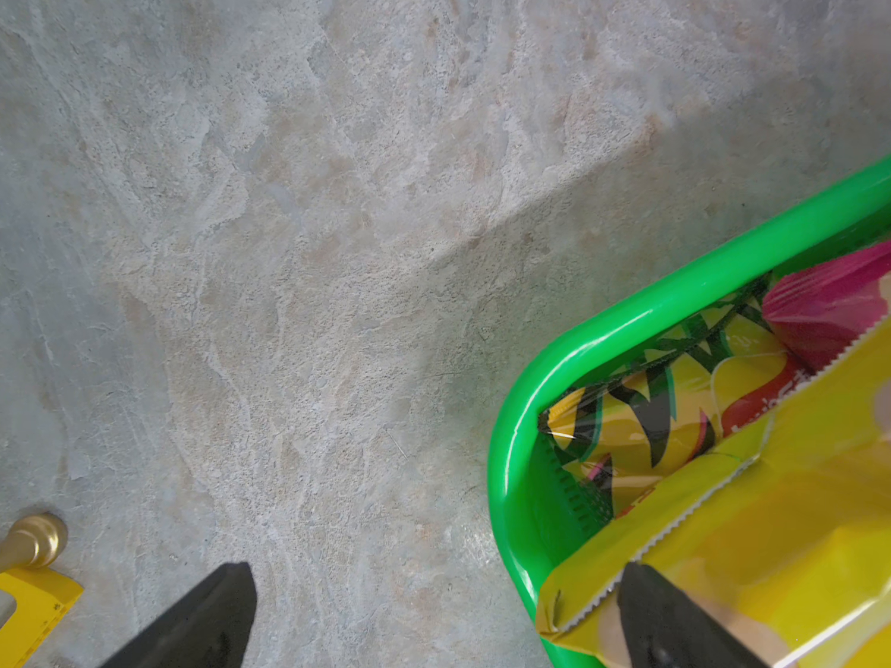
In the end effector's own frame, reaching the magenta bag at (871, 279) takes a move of 149mm right, 46mm up and 70mm forward.
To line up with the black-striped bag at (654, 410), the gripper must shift right.
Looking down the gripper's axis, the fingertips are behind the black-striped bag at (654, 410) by 74mm.
